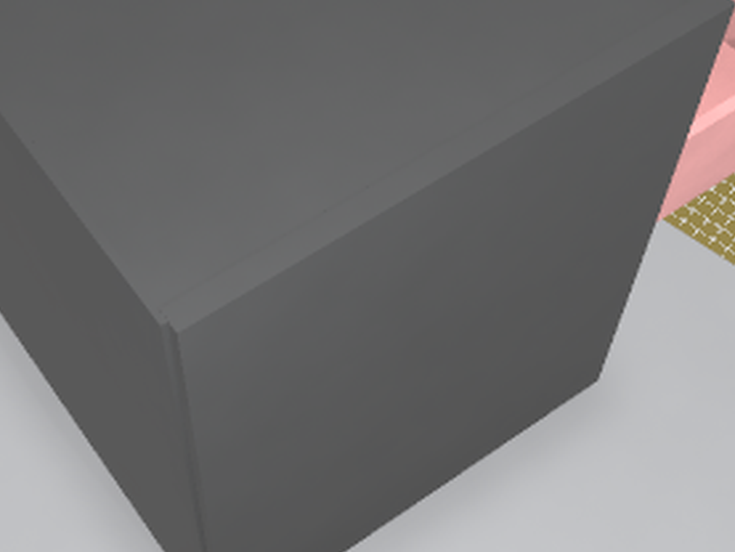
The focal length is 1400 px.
What's the distance from my viewpoint to the spot at pixel 346,532? No need to be exact.
Estimated at 88cm.

what is distance between the spot at pixel 630,407 and the spot at pixel 518,65
No need to be exact.
They're about 40cm apart.

Camera-to-spot at pixel 630,407 range? No need to be exact.
Estimated at 97cm.

nearer the camera? the spot at pixel 518,65 or the spot at pixel 1,301
The spot at pixel 518,65.

What's the distance from my viewpoint to the spot at pixel 595,399? No need to be exact.
It's 97cm away.

Relative to the camera, is the spot at pixel 250,367 nearer than the spot at pixel 218,548? (yes/no)
Yes.

Can you estimate how far the spot at pixel 250,367 is from the spot at pixel 1,301? No need to be exact.
Approximately 39cm.

Distance, the spot at pixel 218,548 to the spot at pixel 595,399? No need to be exact.
Around 33cm, point to point.

